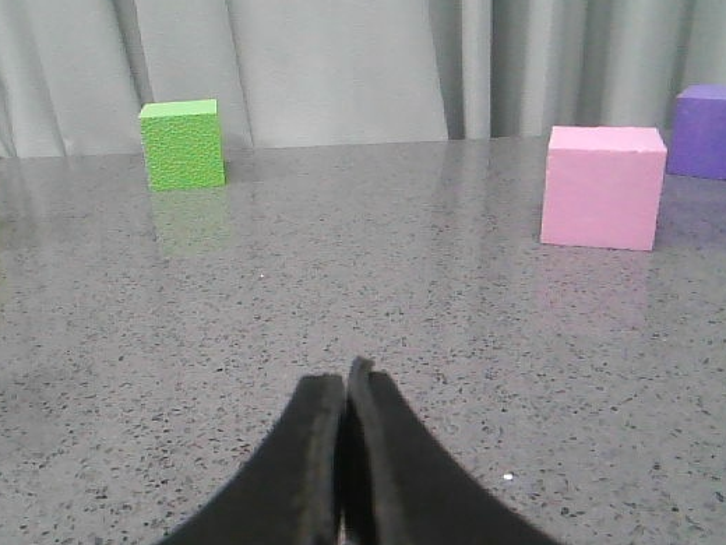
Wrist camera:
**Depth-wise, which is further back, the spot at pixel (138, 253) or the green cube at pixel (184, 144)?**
The green cube at pixel (184, 144)

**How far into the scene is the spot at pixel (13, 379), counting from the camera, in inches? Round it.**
12 inches

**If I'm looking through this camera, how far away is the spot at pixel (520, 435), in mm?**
254 millimetres

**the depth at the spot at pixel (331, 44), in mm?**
652 millimetres

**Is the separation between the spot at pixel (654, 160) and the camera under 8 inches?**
No

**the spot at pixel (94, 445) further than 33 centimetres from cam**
No

